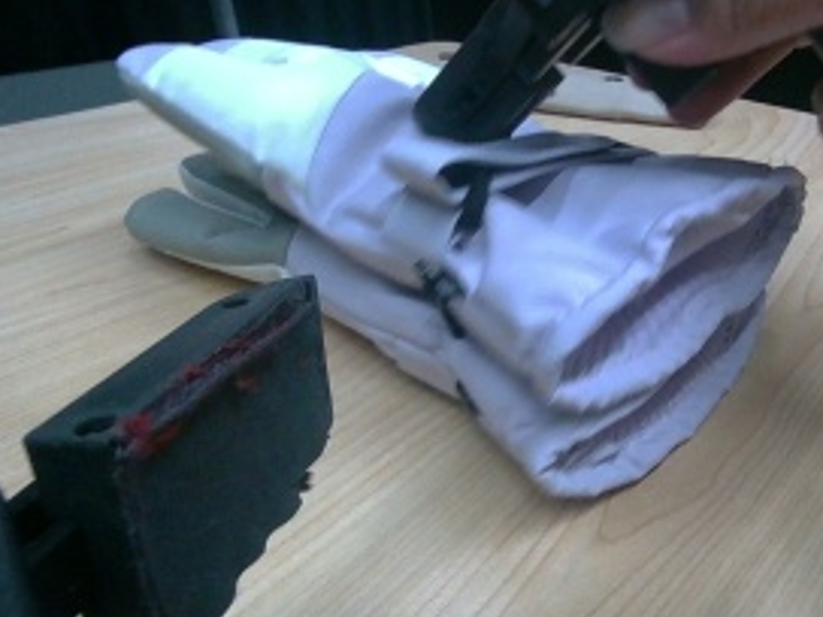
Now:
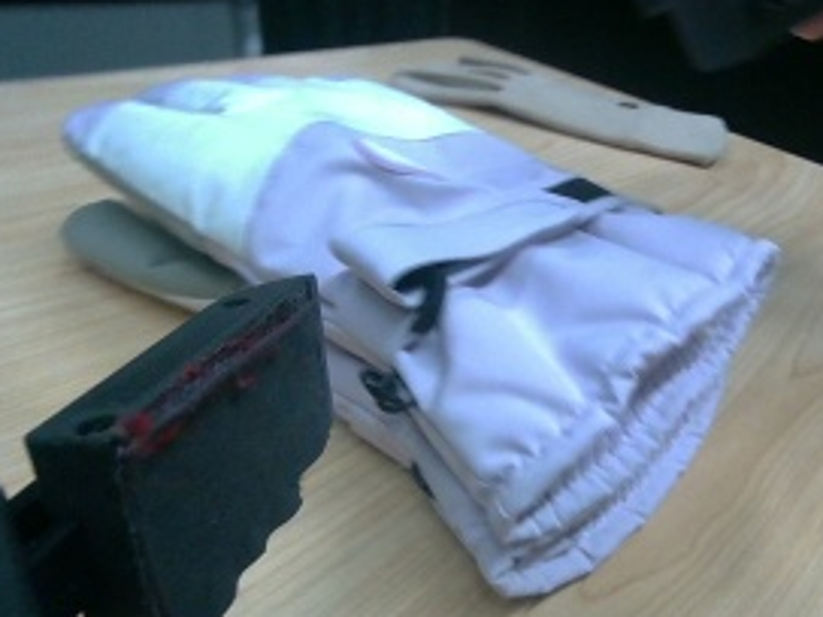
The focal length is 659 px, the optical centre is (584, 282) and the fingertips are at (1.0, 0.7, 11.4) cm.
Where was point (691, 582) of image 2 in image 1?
[721, 510]
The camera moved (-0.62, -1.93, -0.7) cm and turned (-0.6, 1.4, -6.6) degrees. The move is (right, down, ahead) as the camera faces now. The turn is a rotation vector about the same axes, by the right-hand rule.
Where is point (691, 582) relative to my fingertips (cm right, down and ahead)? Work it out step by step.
In image 1: (721, 510)
Lens distortion: small
With the camera's turn undone = (721, 510) rotated by (0.6, -1.4, 6.6) degrees = (677, 515)
Disparity in y = 515 - 582 = -67 px
Pixels from centre = 515 - 282 = 233 px
Depth = (focal length * move down - pixels from centre * move ahead) / disparity = (659 * (-1.93) - 233 * (-0.7)) / (-67) = (-1271.87 - (-163.1)) / (-67) = -1108.77 / (-67) = 16.5 cm
Right of the camera = (x - centre x) * depth / focal length = (691 - 584) * 16.5 / 659 = 2.7 cm
Down from the camera = (y - centre y) * depth / focal length = (582 - 282) * 16.5 / 659 = 7.5 cm
Offset = (right, down, depth) - fingertips = (2.7, 7.5, 16.5) - (1.0, 0.7, 11.4) = (1.7, 6.8, 5.1) cm
Would the fingertips close on that exact spot? no
